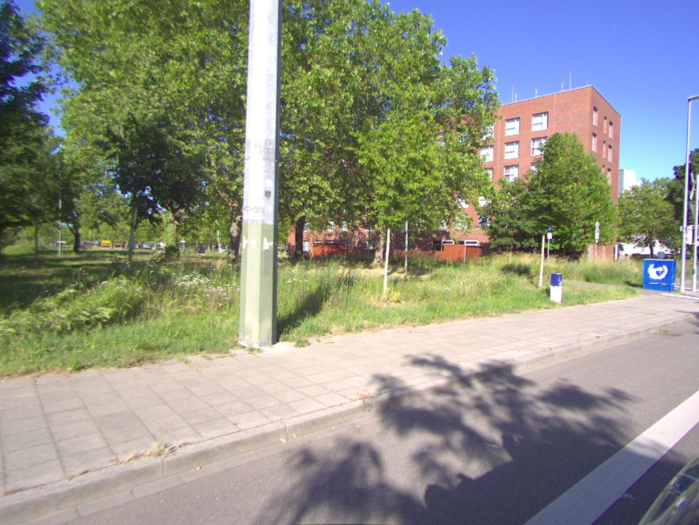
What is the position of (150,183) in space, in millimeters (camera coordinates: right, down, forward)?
(-5971, -2273, 12941)

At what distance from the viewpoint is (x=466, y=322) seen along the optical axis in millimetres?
8813

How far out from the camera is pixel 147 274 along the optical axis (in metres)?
8.07

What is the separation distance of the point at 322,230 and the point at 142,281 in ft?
198

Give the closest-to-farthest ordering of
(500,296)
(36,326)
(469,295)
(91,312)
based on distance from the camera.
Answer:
(36,326) → (91,312) → (469,295) → (500,296)

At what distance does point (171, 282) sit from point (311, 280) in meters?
3.39

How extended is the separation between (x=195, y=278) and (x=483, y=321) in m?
5.88

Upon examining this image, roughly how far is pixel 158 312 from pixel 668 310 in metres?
13.3

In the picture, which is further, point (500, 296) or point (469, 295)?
point (500, 296)

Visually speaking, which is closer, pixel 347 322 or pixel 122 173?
pixel 347 322

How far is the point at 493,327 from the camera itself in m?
8.40

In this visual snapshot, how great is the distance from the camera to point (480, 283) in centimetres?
1489

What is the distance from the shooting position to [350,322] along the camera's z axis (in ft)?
25.7

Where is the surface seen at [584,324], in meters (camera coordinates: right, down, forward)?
(5.00, 1.26, 9.30)

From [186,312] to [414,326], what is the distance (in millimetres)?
4264

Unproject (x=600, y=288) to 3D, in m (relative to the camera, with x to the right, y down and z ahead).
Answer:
(9.86, 0.99, 17.17)

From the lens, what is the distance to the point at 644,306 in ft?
41.8

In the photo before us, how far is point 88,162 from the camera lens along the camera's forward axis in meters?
24.3

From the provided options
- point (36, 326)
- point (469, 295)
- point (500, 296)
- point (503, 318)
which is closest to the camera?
point (36, 326)

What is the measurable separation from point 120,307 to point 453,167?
58.5 feet

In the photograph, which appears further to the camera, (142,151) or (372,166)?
(142,151)

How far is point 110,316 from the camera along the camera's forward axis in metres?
6.67

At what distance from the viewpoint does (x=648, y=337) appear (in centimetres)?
880
